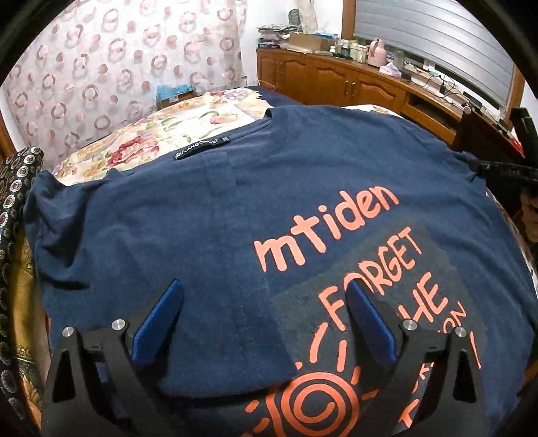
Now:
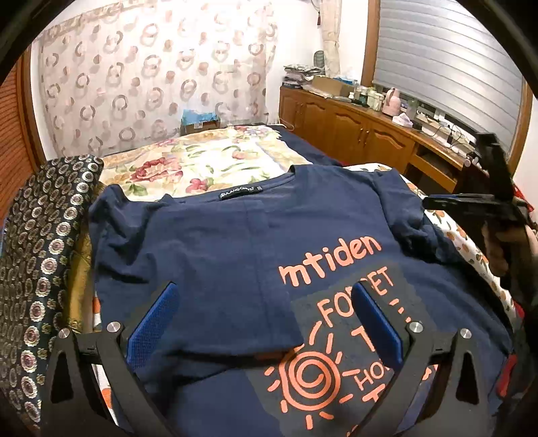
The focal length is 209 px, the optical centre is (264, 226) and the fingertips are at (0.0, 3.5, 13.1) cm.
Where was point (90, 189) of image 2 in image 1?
[24, 185]
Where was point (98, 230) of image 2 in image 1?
[35, 231]
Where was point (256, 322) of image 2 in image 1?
[222, 335]
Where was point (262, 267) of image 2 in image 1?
[229, 245]
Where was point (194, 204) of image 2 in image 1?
[142, 173]
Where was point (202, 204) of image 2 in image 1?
[151, 170]
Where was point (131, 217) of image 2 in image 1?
[64, 206]
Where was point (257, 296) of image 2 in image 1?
[223, 292]
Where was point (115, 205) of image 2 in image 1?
[44, 196]
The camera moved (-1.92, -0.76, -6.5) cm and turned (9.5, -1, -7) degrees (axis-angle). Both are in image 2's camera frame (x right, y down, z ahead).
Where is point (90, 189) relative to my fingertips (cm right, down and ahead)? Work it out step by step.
In image 1: (24, 185)
Lens distortion: too large to triangulate
Depth ≈ 15.5 cm
Right of the camera ≈ -17.7 cm
Down from the camera ≈ -3.7 cm
Offset = (right, down, depth) - fingertips = (-17.7, -3.7, 15.5) - (0.0, 3.5, 13.1) = (-17.7, -7.2, 2.4) cm
Between the fingers? no
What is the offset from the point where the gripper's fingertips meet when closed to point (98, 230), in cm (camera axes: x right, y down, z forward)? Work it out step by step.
In image 1: (35, 231)
Lens distortion: too large to triangulate
Depth ≈ 15.2 cm
Right of the camera ≈ -15.8 cm
Down from the camera ≈ 0.4 cm
Offset = (right, down, depth) - fingertips = (-15.8, 0.4, 15.2) - (0.0, 3.5, 13.1) = (-15.8, -3.1, 2.1) cm
Between the fingers? no
